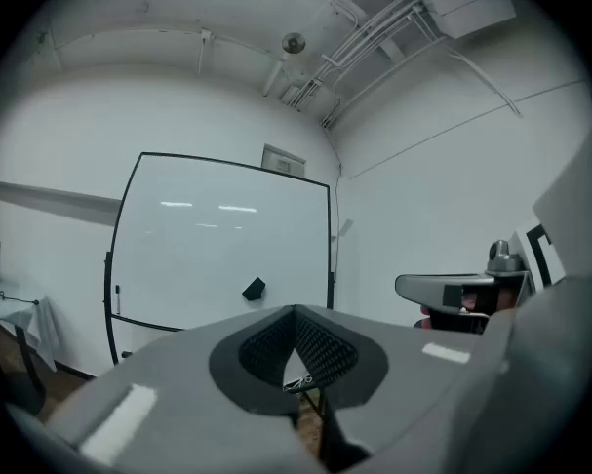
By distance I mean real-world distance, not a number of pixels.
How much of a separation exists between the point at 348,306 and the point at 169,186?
166.2 centimetres

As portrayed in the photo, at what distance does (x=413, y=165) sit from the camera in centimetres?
101.4

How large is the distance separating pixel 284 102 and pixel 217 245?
6.323ft

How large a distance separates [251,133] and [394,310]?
6.428ft

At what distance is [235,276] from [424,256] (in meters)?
1.26

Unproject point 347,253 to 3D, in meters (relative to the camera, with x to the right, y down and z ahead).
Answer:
(0.531, 0.166, 1.459)

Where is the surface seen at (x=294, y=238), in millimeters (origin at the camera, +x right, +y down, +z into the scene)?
(-11, 8, 811)

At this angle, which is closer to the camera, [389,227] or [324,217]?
[324,217]

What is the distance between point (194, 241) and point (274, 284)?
439mm

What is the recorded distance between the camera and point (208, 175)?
0.68m

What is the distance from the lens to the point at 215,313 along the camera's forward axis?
0.58 meters

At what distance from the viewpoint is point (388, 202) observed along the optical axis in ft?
3.88

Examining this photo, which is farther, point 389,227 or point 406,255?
point 389,227

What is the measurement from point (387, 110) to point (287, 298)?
212.9 cm

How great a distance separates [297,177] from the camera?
0.90 metres

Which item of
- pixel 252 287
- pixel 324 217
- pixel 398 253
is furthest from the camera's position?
pixel 398 253

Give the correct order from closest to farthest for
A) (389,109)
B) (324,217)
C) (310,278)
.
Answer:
(310,278)
(324,217)
(389,109)

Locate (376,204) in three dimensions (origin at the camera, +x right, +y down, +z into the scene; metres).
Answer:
(0.767, -0.308, 1.272)

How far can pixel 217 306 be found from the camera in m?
0.59

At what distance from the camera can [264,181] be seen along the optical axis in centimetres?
80.0

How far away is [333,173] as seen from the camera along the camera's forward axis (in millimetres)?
1645

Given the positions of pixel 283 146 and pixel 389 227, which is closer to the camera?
pixel 389 227

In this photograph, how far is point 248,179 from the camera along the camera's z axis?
76.2cm
